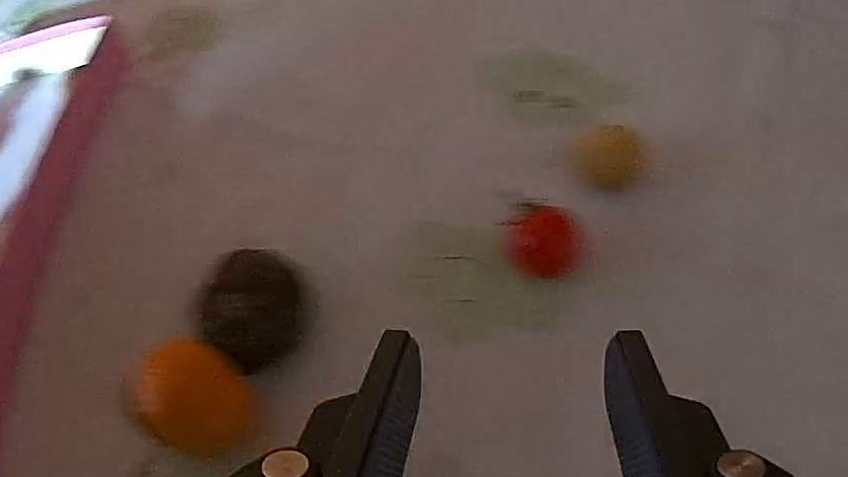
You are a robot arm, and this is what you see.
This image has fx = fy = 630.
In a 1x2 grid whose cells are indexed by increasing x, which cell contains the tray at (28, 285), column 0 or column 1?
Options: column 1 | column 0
column 0
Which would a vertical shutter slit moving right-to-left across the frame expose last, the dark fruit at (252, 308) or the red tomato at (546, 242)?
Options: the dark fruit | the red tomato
the dark fruit
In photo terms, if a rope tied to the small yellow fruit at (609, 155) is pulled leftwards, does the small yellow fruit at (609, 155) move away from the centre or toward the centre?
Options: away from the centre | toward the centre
toward the centre
